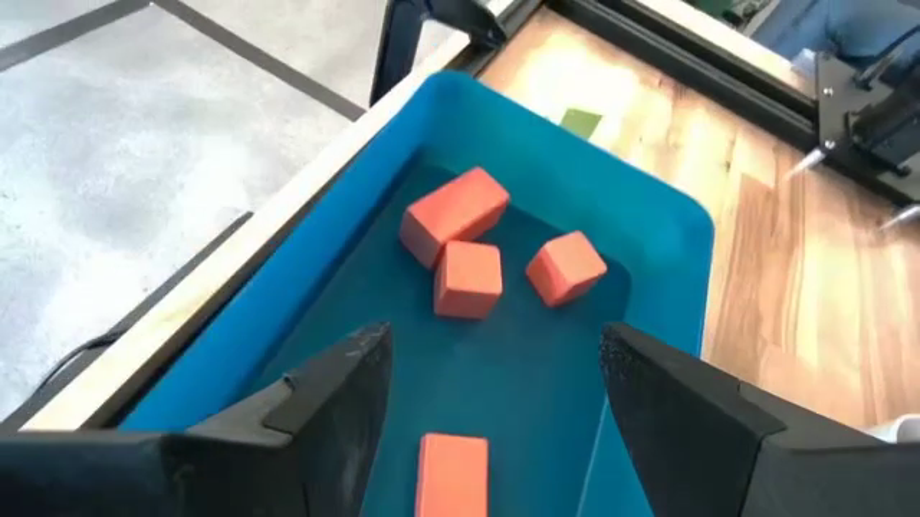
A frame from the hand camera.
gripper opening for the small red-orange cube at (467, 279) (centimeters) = 3.4
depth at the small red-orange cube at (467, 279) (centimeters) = 23.9
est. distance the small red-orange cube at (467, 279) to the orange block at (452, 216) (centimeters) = 4.0
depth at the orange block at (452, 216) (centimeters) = 25.8
